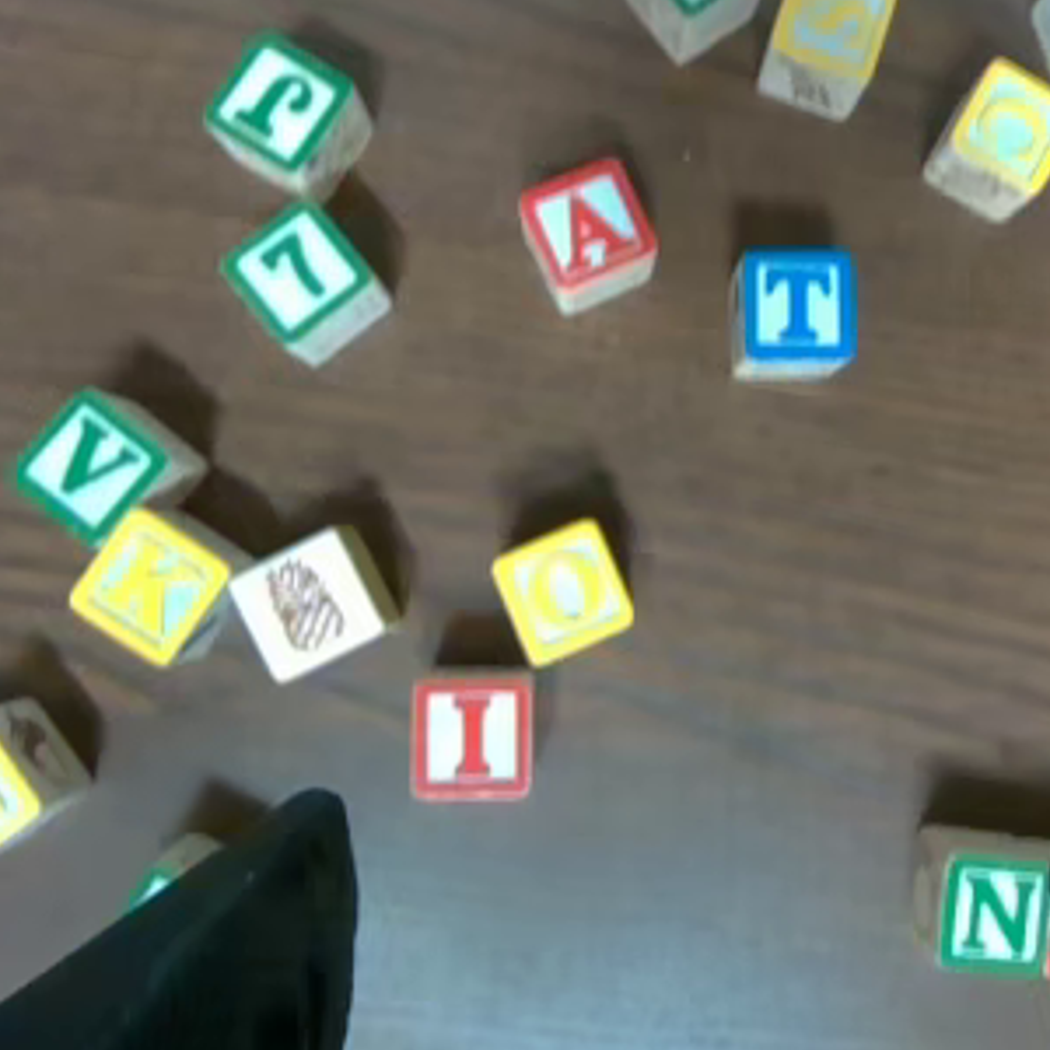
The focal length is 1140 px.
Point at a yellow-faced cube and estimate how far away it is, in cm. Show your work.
Position in the image: (561, 582)
Edge pixels: (512, 614), (619, 569)
Apparent span = sqrt((619 - 512)^2 + (614 - 569)^2) = 116 px
Actual span ≈ 3.0 cm
Depth = focal length * actual span / apparent span = 1140 * 3.0 / 116 = 29.5 cm
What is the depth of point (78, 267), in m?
0.321
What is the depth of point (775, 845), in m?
0.326
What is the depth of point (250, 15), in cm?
33.2
